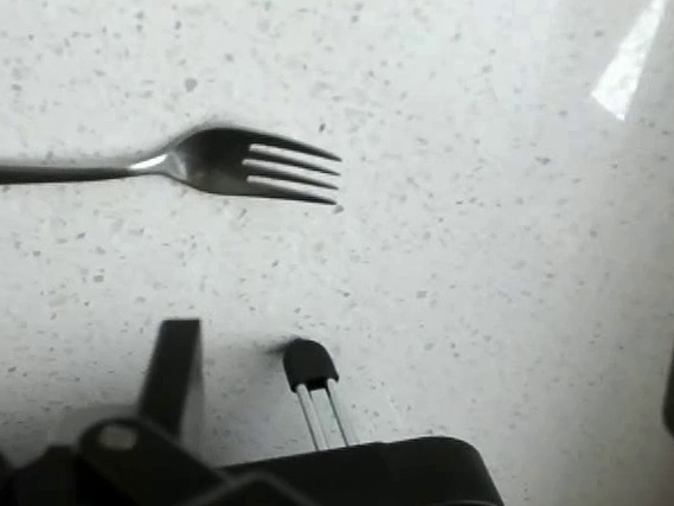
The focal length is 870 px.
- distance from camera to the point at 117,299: 0.311 meters
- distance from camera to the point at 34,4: 0.243 meters
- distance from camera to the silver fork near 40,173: 0.268 meters
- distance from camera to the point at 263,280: 0.327 meters
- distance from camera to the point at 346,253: 0.333 meters
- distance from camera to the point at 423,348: 0.378 meters
